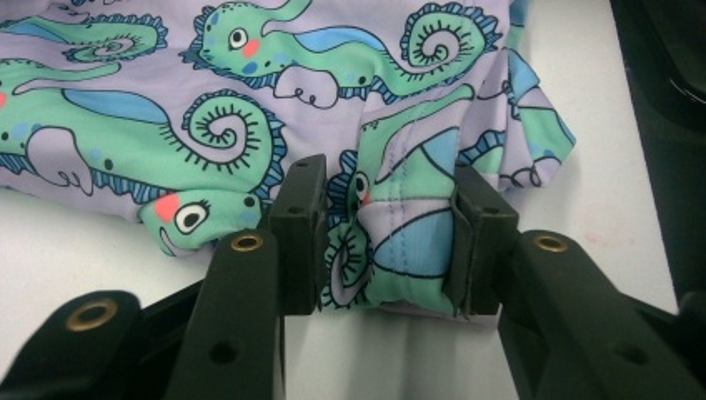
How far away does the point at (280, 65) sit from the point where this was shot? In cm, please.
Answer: The camera is 12.8 centimetres from the point at (280, 65).
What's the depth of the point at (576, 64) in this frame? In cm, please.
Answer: Estimated at 13.6 centimetres.
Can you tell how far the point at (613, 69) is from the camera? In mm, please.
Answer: Estimated at 134 millimetres.
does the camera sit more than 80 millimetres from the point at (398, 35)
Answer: Yes.
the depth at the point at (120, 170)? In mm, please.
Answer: I'd say 100 millimetres.
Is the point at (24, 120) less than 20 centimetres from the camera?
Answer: Yes.
